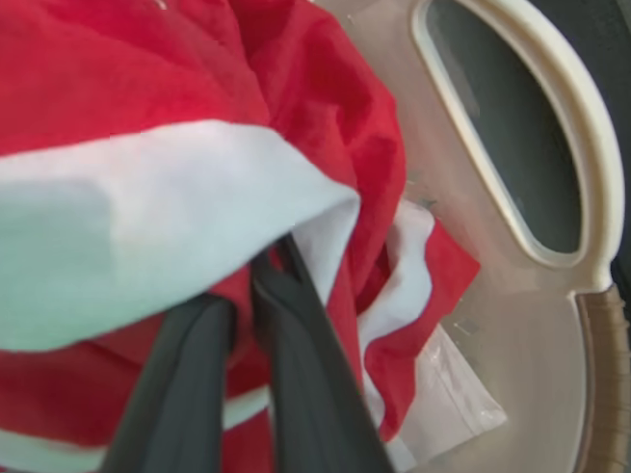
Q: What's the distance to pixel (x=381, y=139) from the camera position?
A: 13.9 cm
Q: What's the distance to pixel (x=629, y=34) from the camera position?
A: 26.2 cm
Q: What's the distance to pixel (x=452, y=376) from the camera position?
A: 19.5 cm
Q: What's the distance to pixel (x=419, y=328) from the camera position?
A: 16.7 cm
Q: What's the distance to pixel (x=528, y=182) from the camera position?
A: 38.6 cm
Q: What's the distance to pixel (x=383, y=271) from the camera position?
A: 16.0 cm
